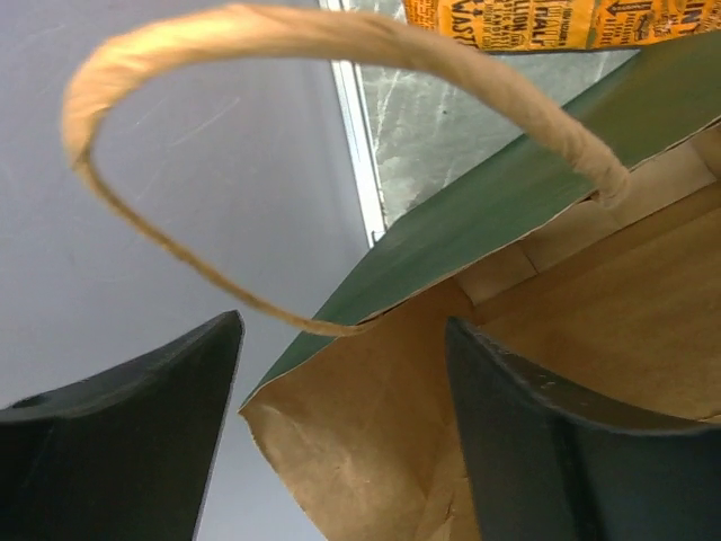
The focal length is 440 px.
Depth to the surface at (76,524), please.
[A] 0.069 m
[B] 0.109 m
A
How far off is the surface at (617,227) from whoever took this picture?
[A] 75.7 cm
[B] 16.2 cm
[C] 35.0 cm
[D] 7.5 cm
C
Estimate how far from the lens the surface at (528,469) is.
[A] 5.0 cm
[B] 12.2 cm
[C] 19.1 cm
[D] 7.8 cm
D
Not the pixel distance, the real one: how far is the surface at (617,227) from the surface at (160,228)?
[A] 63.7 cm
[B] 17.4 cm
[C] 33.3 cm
C
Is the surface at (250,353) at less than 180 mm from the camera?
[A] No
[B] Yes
A
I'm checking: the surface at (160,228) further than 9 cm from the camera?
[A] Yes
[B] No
A
